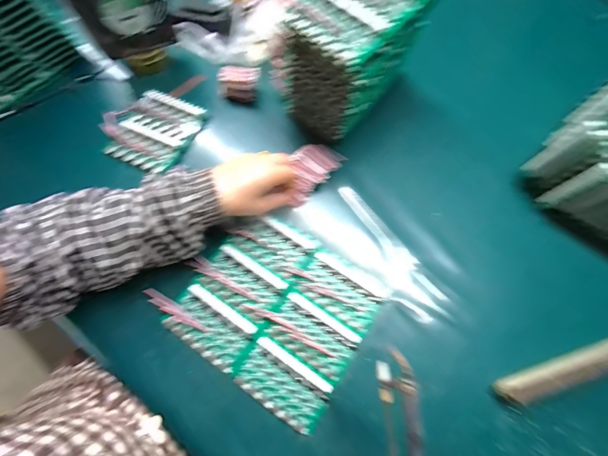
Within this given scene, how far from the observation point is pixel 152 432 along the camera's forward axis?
0.287 m

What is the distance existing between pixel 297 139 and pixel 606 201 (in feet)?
1.397

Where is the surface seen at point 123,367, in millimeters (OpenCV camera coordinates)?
(-221, 171, 361)

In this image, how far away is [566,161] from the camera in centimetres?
36.6

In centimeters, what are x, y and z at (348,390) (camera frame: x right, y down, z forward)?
(5.1, 18.4, 33.4)

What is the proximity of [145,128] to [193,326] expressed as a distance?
299 millimetres

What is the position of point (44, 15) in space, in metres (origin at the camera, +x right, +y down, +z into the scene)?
(-0.382, -0.312, 0.433)

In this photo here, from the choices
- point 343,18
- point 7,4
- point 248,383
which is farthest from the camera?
point 7,4

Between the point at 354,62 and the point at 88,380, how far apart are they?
471 mm

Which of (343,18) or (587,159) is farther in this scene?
(587,159)

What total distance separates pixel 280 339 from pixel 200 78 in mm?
422

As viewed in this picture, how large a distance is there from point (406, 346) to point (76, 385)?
39.7 cm

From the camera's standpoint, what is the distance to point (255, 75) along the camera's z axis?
44.8cm

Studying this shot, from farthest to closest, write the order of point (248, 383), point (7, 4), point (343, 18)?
point (7, 4), point (248, 383), point (343, 18)

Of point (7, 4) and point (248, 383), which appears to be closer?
point (248, 383)

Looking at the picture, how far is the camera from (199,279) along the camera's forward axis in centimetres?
37.4

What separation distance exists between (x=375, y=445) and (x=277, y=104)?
474 mm

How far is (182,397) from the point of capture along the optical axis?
339 mm

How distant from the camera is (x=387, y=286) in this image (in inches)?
15.16

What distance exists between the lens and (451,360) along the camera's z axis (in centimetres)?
35.7

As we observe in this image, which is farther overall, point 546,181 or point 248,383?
point 546,181

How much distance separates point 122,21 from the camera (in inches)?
16.18

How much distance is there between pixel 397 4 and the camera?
1.019ft
